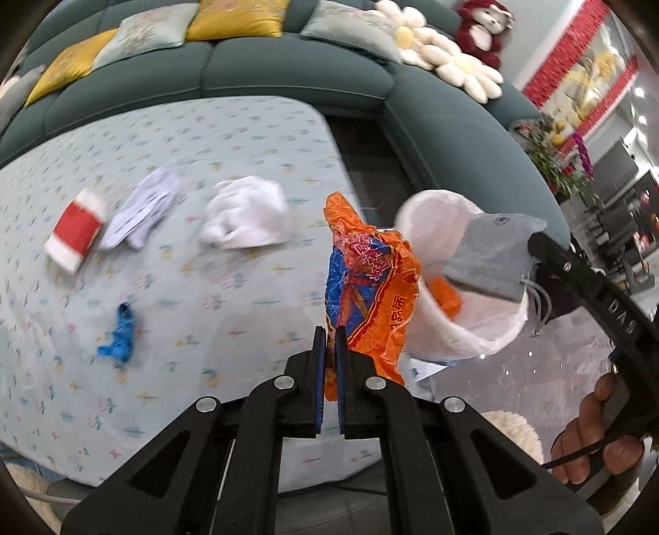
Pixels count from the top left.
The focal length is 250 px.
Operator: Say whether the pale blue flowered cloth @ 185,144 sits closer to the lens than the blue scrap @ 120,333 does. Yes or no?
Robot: No.
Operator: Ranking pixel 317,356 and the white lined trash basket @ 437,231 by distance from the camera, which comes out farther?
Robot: I'd go with the white lined trash basket @ 437,231.
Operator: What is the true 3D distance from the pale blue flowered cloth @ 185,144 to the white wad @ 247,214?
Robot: Looks like 18.7 centimetres.
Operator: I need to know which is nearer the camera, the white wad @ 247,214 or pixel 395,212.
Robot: The white wad @ 247,214 is in front.
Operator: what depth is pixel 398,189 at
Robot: 103.5 centimetres or so.
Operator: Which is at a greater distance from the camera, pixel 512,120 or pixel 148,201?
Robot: Probably pixel 512,120.
